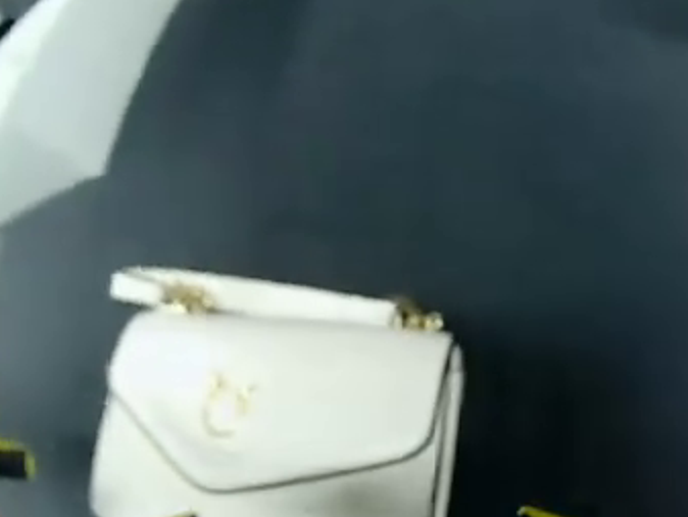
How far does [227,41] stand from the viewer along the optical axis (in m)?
0.401

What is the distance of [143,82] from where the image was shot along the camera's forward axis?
441 millimetres

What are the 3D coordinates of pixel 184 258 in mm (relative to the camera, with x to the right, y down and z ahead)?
(-118, -4, 310)

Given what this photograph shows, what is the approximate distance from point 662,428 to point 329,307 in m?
0.190

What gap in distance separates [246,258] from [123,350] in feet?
0.328

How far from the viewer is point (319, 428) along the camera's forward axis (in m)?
0.167

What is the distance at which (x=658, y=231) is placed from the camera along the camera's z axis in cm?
19.4

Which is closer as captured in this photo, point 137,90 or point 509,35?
point 509,35

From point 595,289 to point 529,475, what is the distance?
0.331 feet

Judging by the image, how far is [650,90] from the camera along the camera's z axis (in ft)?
0.735

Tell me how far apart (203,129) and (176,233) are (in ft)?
0.328

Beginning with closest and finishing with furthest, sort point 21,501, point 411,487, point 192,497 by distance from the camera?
point 411,487
point 192,497
point 21,501

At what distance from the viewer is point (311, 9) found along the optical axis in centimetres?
37.0

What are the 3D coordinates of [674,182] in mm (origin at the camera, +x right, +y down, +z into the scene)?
(190, -57, 199)

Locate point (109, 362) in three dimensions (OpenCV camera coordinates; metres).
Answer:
(-0.194, 0.076, 0.312)

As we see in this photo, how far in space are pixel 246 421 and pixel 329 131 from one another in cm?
20.3

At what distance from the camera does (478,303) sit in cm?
21.9

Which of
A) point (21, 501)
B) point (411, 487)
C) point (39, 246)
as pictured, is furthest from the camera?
point (39, 246)

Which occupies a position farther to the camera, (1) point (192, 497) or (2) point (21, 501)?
(2) point (21, 501)

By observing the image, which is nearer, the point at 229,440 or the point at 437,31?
the point at 229,440

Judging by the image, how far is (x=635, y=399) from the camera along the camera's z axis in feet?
0.558

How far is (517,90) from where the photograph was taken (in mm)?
257

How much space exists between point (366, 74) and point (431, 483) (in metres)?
0.278
